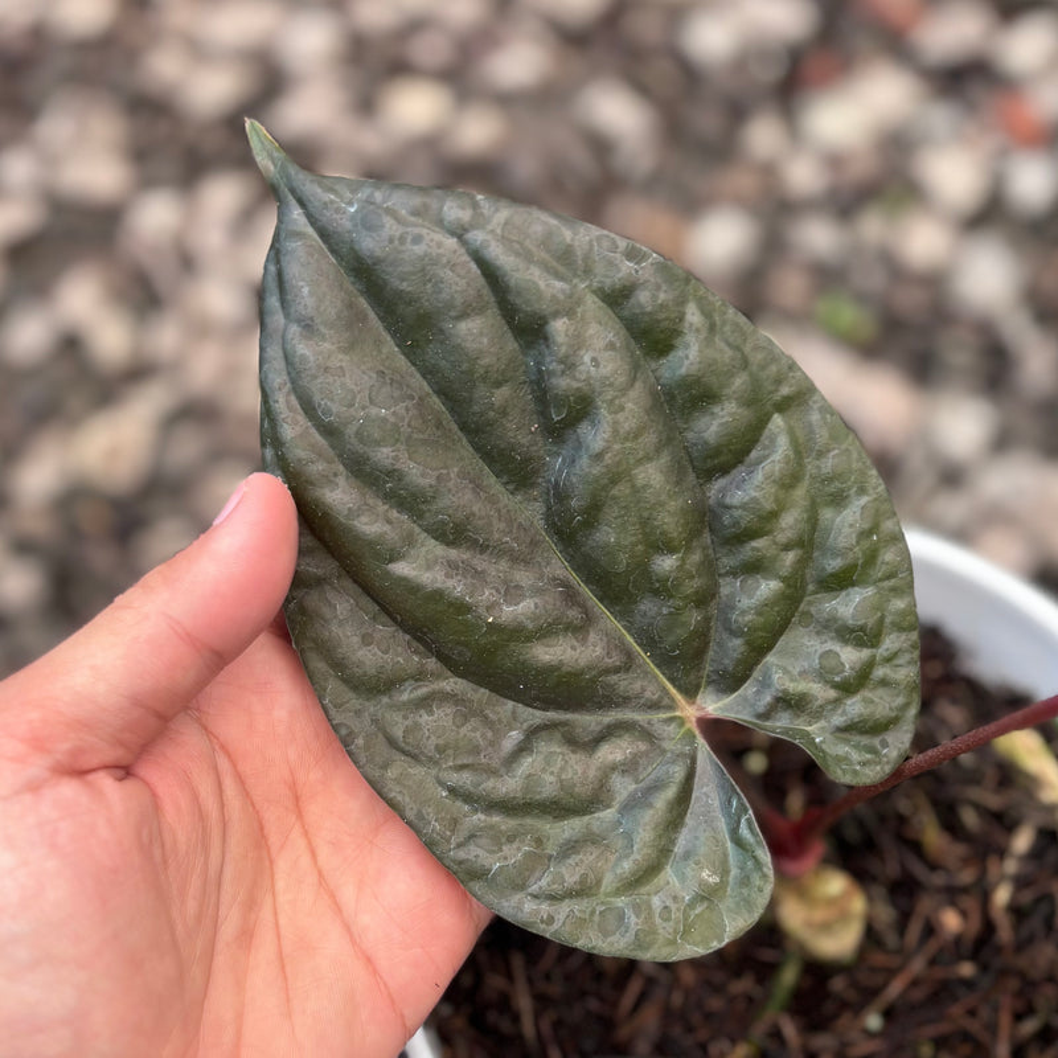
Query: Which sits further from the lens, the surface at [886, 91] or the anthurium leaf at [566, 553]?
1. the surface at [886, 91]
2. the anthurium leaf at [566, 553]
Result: 1
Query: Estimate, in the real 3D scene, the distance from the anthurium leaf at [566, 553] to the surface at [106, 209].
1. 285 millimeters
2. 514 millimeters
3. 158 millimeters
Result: 1
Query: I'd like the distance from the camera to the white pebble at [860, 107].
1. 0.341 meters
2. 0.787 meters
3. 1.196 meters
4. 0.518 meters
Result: 4
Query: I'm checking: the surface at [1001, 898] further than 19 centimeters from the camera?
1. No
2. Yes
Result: 2
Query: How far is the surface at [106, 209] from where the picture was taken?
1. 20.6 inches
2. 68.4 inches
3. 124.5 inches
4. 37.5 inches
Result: 1
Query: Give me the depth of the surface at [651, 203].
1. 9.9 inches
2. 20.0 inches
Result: 2
